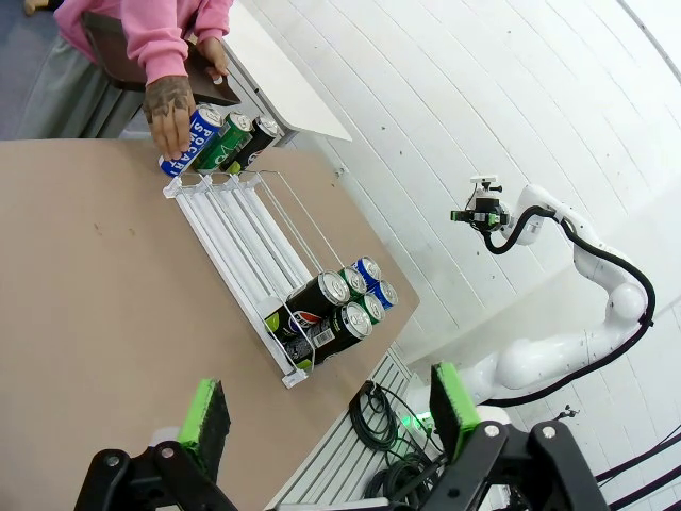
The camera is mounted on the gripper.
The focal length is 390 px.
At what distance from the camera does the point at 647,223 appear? 1586mm
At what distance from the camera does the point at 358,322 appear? 534mm
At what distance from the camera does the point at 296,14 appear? 2132mm
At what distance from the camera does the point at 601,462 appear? 1825mm
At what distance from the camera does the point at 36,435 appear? 258mm
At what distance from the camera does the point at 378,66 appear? 2032mm
